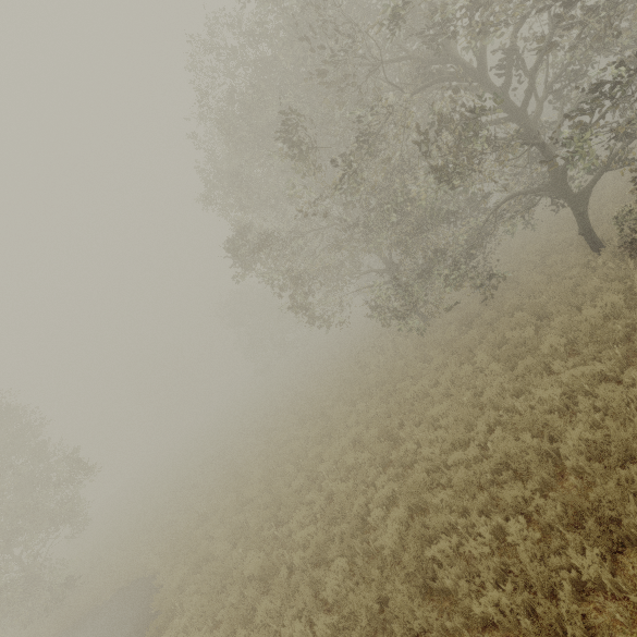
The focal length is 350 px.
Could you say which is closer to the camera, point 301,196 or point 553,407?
point 553,407

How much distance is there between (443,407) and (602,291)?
5.94m

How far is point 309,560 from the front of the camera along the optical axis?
8552 millimetres

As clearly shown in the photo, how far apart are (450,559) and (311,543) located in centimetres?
343

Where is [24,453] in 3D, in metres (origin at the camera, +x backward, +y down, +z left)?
(-21.12, 7.88, 17.17)

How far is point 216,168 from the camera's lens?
19.0m

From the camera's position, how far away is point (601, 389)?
6612 millimetres

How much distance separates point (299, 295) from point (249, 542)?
997 centimetres

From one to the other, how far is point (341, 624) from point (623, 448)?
557 centimetres

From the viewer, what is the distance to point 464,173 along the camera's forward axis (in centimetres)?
1077

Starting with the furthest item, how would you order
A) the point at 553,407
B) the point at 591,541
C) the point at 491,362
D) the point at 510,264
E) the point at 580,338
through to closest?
the point at 510,264
the point at 491,362
the point at 580,338
the point at 553,407
the point at 591,541

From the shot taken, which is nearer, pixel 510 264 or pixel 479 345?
pixel 479 345

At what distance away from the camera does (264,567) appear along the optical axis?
28.9ft

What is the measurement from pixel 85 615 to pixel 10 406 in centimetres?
1149

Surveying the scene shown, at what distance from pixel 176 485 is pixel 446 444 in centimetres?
2272

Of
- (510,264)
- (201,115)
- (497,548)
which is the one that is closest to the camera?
(497,548)

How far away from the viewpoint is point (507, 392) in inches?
351

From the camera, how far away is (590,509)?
16.1 ft

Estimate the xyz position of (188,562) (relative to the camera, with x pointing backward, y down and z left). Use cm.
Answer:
(-1301, 883, 468)

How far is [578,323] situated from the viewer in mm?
9193

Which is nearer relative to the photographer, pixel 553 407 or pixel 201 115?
pixel 553 407

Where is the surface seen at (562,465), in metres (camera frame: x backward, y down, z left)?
(-6.40, 2.73, -4.54)
